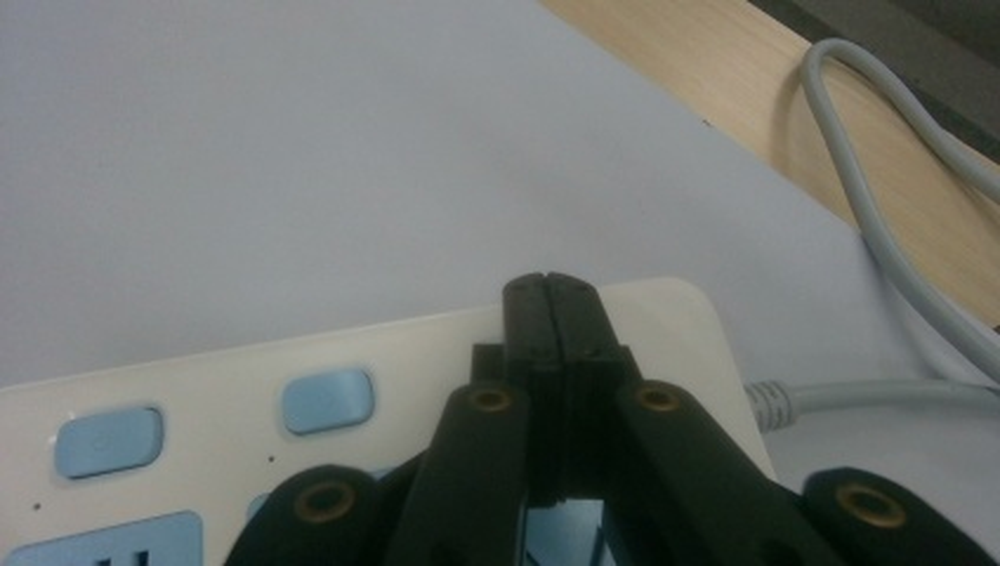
To grasp the blue rocker switch at (329,399), the gripper must open about 0.012m.
Physically, the blue rocker switch at (329,399) is about 0.018m in length.
